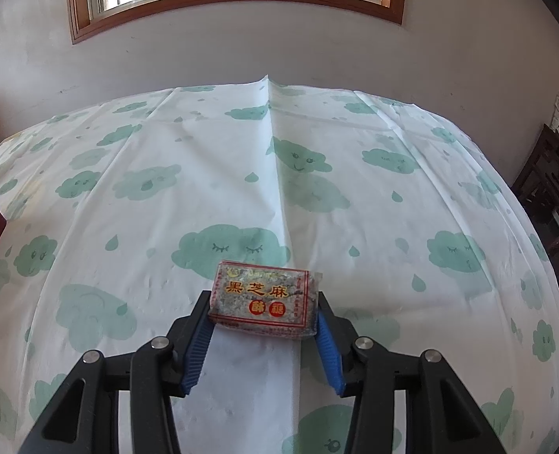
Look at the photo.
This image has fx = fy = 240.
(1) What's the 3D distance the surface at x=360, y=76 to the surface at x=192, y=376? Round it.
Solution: 46 inches
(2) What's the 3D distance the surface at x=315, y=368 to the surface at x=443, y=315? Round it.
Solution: 4 inches
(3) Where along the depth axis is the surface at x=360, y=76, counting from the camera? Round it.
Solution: 35 inches
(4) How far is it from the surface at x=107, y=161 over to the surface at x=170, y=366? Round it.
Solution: 10 inches
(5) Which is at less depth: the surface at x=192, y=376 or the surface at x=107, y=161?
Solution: the surface at x=192, y=376
